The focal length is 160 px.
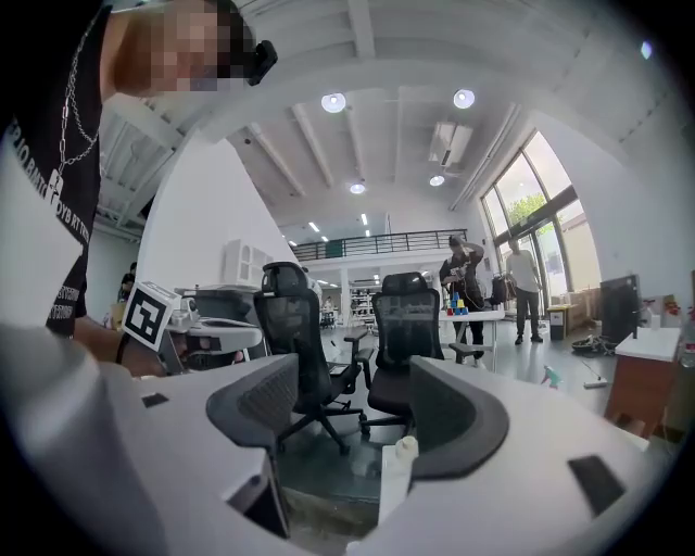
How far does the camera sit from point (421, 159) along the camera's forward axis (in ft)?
16.700

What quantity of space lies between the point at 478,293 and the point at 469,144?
5302 mm

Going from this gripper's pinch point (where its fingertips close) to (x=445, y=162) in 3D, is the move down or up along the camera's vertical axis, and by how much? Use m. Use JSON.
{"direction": "up", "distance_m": 3.350}

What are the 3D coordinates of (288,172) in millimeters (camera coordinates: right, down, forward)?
(-2522, -4283, 5823)

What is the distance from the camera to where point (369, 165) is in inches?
230.31

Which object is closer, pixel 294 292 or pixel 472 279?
pixel 294 292

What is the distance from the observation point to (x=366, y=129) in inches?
167.76

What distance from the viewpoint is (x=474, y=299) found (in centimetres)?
166.9

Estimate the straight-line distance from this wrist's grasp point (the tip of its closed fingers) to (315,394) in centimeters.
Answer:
87.4

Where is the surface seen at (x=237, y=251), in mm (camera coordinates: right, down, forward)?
(-1685, -374, 2157)

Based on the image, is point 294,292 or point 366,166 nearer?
point 294,292

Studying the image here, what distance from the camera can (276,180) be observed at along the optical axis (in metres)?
6.204

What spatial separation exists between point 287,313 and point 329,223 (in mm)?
7295

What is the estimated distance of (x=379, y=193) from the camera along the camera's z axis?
6968mm

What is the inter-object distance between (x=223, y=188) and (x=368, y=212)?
19.513ft

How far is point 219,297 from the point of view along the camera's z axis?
849 mm

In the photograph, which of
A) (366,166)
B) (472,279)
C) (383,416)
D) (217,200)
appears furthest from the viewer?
(366,166)

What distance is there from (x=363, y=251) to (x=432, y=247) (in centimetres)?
289.4

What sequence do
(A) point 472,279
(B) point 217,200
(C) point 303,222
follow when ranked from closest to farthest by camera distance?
(A) point 472,279 < (B) point 217,200 < (C) point 303,222

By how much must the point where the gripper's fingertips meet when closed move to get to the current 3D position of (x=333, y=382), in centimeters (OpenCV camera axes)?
(-8.8, 58.4, 76.8)

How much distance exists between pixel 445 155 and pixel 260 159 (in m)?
6.353

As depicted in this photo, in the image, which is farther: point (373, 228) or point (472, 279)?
point (373, 228)

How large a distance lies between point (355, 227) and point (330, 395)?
294.35 inches

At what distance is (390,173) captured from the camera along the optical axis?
616.0 cm

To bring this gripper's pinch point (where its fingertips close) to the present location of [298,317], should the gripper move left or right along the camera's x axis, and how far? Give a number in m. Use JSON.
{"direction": "left", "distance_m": 0.252}

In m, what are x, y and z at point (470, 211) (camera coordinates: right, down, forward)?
(4.859, -2.620, 5.442)

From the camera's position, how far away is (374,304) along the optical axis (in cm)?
128.8
